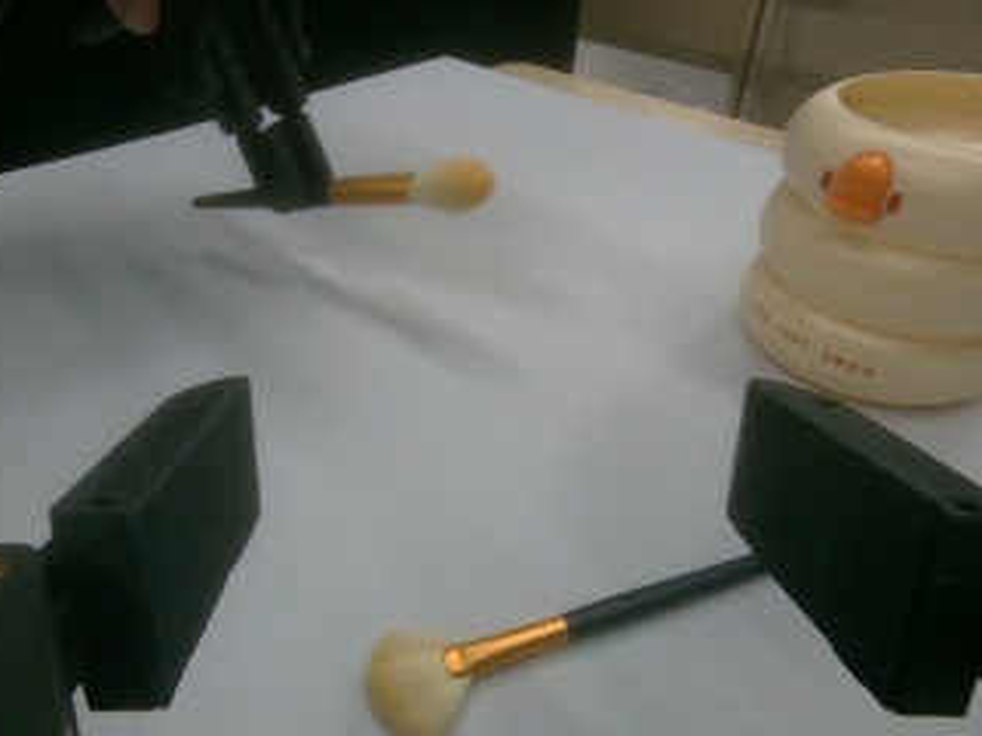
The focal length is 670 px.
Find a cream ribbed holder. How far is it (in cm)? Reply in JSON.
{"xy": [919, 259], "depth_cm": 21.5}
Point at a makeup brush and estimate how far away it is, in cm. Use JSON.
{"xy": [425, 667], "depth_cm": 17.3}
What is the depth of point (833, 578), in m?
0.08
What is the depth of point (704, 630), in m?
0.19
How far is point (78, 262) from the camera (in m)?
0.36
